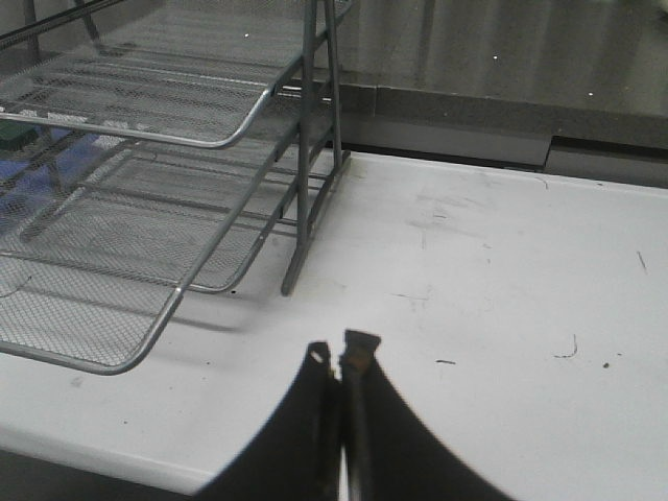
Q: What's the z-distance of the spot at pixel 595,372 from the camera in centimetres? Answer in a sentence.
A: The range from the camera to the spot at pixel 595,372 is 41.5 cm.
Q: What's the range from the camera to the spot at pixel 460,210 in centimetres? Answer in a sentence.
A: The scene depth at the spot at pixel 460,210 is 59.8 cm.
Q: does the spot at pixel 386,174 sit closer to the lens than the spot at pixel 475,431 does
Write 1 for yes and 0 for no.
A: 0
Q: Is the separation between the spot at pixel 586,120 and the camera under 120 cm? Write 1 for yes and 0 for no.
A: 1
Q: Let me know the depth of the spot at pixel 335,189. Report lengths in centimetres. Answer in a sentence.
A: The scene depth at the spot at pixel 335,189 is 62.9 cm.
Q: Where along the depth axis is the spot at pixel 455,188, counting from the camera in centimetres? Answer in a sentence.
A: The spot at pixel 455,188 appears at a camera distance of 63.5 cm.
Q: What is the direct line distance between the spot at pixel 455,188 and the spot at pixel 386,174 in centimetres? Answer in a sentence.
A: A string stretched from the spot at pixel 455,188 to the spot at pixel 386,174 would measure 8.8 cm.
